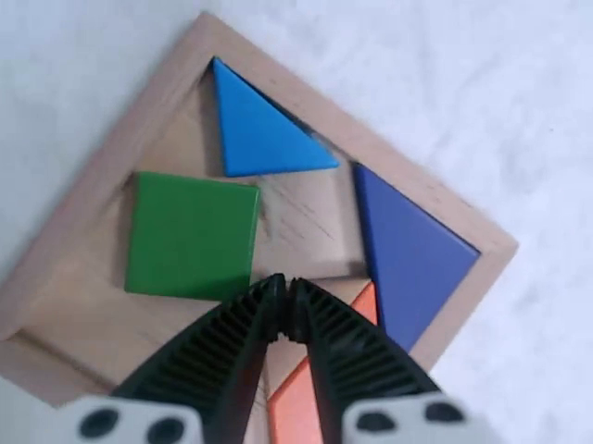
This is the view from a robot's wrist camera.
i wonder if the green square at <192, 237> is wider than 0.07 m No.
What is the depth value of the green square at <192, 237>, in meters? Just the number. 0.128
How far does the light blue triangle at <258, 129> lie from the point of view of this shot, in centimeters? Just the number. 12.7
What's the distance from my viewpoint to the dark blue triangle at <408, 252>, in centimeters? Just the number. 13.2
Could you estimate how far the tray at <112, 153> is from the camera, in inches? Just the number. 5.1
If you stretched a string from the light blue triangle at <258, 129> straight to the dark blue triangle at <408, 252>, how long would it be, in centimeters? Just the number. 6.0
